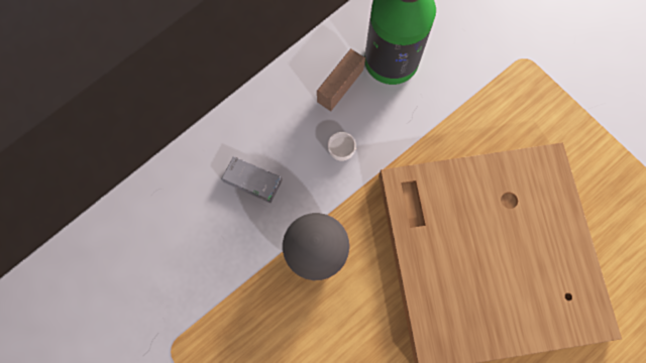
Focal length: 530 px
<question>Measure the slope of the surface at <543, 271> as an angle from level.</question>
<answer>0°.</answer>
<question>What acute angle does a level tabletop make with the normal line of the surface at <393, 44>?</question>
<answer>0°.</answer>
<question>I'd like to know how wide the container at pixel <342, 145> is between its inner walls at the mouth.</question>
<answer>1.1 inches.</answer>
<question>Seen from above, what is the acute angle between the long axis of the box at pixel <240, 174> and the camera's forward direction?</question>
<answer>65°.</answer>
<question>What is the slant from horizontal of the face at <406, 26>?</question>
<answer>56°.</answer>
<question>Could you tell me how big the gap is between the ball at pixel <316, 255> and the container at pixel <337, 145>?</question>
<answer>2.8 inches.</answer>
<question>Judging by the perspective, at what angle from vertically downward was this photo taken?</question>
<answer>16°.</answer>
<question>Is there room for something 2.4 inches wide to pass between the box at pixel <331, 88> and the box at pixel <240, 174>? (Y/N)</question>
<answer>Y.</answer>
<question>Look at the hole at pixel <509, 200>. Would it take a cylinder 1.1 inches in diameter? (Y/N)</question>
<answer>N.</answer>
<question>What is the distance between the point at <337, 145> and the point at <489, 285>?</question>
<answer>8.5 inches.</answer>
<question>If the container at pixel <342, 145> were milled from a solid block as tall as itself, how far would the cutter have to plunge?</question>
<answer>0.4 inches.</answer>
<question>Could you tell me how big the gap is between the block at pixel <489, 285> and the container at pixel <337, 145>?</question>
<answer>1.4 inches.</answer>
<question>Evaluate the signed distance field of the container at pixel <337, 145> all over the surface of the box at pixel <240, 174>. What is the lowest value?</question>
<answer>2.3 inches.</answer>
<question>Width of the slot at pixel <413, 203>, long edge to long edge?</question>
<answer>0.6 inches.</answer>
